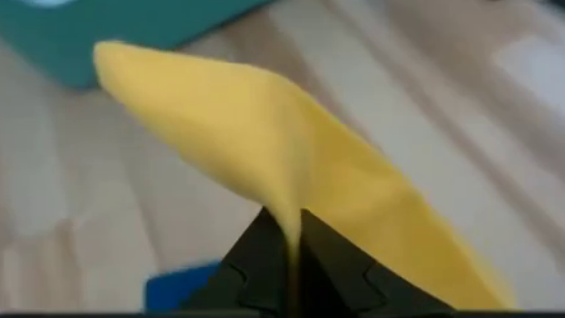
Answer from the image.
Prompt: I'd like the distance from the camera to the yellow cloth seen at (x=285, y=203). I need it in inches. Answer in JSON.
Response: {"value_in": 3.4}

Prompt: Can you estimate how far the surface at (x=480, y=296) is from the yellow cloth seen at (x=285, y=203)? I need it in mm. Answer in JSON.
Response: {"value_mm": 71}

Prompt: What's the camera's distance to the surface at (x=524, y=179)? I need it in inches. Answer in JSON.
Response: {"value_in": 8.3}

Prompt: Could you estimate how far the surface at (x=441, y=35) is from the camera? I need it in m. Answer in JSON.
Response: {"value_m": 0.268}

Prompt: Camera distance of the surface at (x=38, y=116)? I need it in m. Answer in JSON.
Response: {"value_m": 0.292}

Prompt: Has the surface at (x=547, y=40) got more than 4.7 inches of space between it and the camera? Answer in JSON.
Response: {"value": true}

